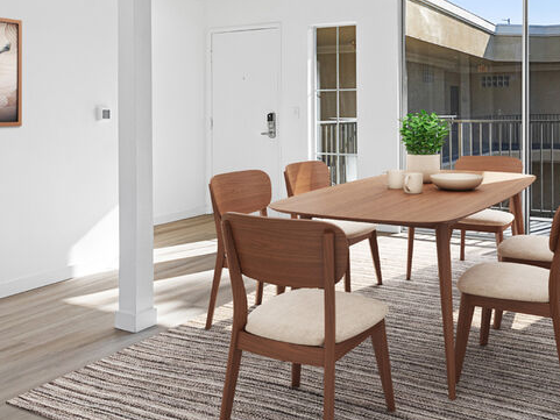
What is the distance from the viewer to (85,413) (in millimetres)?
2526

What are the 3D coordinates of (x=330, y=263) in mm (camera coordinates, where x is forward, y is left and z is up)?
(1843, -157, -154)

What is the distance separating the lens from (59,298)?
4073mm

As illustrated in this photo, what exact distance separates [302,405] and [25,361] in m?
1.39

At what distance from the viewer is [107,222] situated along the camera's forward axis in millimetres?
4804

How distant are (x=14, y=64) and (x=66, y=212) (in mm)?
1061

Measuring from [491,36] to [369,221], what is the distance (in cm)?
351

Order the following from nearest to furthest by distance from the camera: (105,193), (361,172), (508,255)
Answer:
(508,255)
(105,193)
(361,172)

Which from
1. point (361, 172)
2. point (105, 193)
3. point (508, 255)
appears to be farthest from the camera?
point (361, 172)

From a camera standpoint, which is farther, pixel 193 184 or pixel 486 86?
pixel 193 184

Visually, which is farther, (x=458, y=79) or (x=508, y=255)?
(x=458, y=79)

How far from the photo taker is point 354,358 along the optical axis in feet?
9.45

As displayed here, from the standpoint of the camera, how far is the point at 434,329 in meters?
3.15

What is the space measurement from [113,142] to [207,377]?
8.37 feet

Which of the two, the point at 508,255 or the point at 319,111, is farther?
the point at 319,111

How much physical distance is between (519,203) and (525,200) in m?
1.70

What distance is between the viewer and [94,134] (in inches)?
182

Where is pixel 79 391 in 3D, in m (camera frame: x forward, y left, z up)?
(2.72, 0.78, -0.71)

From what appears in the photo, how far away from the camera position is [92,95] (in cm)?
456

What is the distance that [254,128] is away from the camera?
21.0ft

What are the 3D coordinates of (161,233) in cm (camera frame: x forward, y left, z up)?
(591, 106, -19)

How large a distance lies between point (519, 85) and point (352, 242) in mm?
2730

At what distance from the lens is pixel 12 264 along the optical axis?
13.8ft
